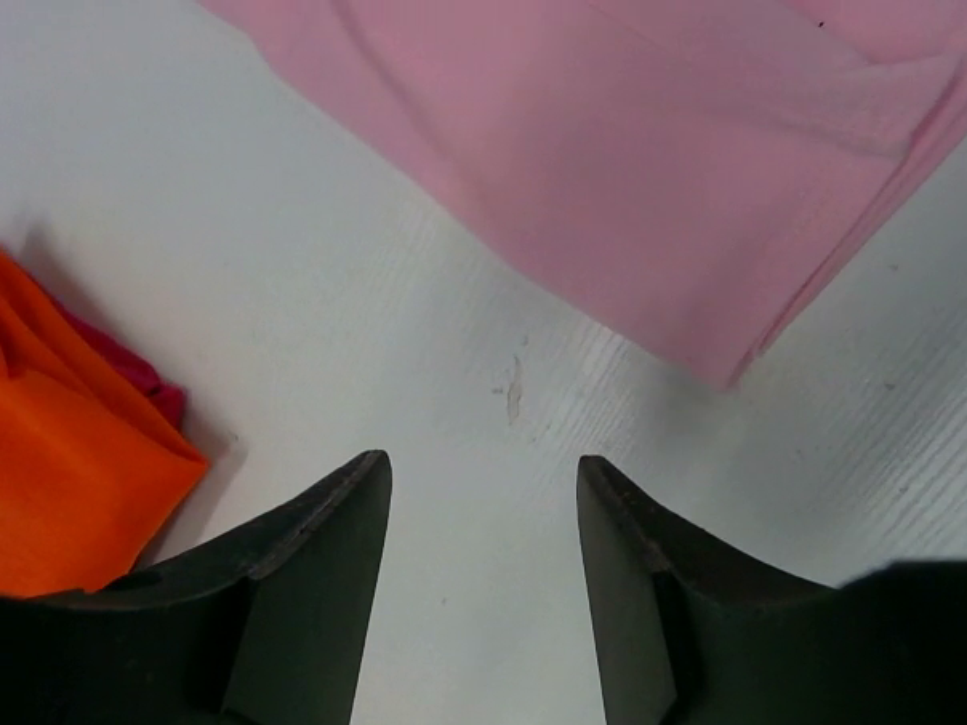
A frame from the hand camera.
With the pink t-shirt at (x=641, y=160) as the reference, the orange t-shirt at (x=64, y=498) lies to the left in the picture.
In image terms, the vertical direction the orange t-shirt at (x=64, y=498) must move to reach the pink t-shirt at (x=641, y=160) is up.
